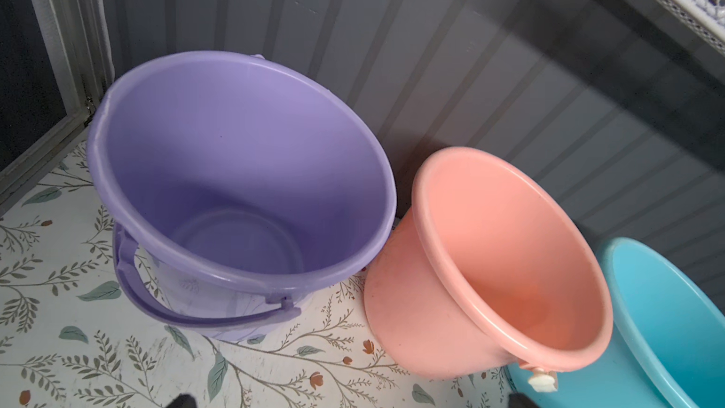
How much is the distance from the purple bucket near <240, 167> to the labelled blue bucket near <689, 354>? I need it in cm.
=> About 57 cm, straight-line.
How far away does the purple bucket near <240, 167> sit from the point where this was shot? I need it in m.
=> I'd estimate 0.34 m.
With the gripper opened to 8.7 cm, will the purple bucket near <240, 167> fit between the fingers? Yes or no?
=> no
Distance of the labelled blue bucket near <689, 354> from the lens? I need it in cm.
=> 39 cm or so.
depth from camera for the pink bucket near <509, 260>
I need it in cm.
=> It's 39 cm away.
